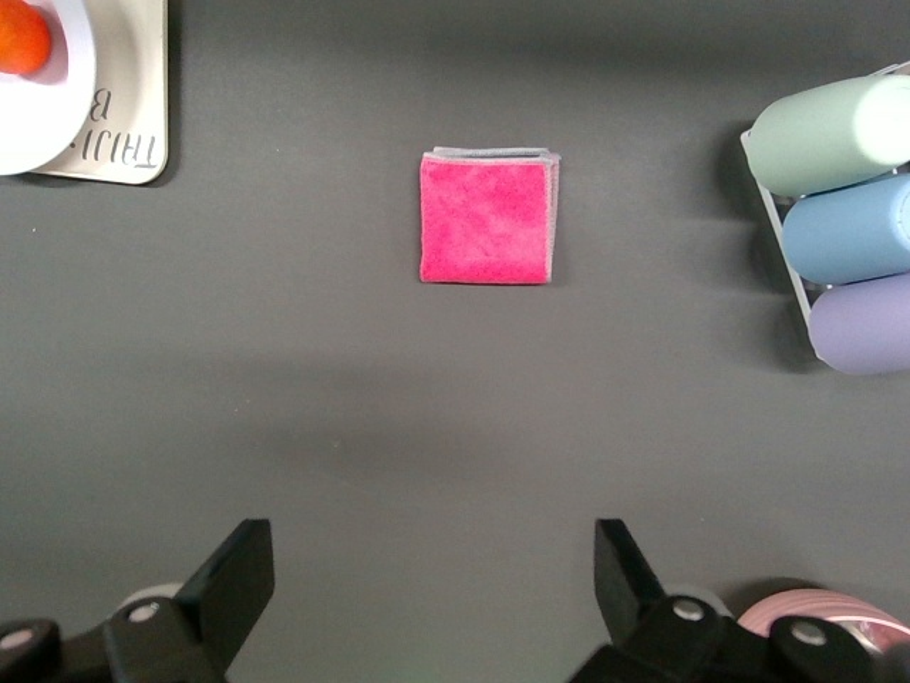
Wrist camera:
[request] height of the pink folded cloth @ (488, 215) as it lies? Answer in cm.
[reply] 1.8 cm.
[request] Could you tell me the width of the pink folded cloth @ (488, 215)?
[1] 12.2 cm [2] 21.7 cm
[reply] [1] 12.2 cm
